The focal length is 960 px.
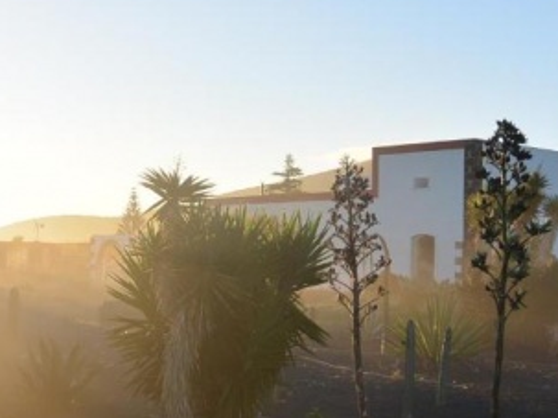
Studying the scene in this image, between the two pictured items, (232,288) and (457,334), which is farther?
(457,334)

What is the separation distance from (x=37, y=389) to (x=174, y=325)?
356 cm

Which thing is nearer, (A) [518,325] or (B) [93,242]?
(A) [518,325]

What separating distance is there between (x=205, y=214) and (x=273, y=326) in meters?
1.34

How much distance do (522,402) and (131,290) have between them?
6.72 metres

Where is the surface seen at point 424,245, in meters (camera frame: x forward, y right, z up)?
(34.90, 5.14, -1.33)

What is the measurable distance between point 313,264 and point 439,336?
740 cm

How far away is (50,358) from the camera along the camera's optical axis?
40.0ft

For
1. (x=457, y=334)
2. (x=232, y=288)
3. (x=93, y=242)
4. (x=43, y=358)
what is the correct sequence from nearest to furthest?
(x=232, y=288) → (x=43, y=358) → (x=457, y=334) → (x=93, y=242)

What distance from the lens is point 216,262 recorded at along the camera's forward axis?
30.4 feet

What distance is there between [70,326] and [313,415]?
1619cm

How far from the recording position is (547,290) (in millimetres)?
21150

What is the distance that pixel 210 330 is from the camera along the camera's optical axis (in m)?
9.24

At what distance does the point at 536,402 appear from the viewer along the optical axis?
14100 millimetres

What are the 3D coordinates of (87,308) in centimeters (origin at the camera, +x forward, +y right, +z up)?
(3172, -646, -336)

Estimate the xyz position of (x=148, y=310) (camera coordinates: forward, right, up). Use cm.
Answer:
(996, -138, -107)

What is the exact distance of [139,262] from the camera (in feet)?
33.6

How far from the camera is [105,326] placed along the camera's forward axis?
80.0 feet

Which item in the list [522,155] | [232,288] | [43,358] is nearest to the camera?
[522,155]

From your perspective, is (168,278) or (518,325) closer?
(168,278)

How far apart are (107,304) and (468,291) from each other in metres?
10.8

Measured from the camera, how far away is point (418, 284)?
25.7 m

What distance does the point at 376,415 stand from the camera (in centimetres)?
1245
